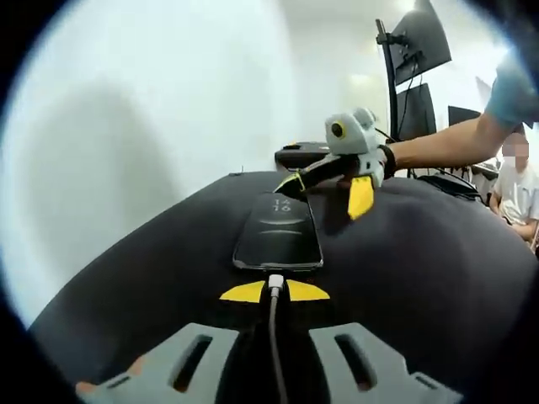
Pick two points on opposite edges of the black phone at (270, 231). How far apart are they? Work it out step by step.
Real size ≈ 7.7 cm
Endpoints: (241, 231), (316, 231)
Size in the image = 316 − 241 = 75 px
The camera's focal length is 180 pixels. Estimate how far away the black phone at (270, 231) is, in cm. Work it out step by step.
Depth = focal length × real size / size in the image = 180 × 7.7 / 75 = 18.5 cm
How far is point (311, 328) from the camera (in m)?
0.060
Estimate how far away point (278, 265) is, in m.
0.133
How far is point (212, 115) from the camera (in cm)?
37.8
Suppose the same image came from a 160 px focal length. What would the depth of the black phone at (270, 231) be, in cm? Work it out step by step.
Depth = focal length × real size / size in the image = 160 × 7.7 / 75 = 16.4 cm
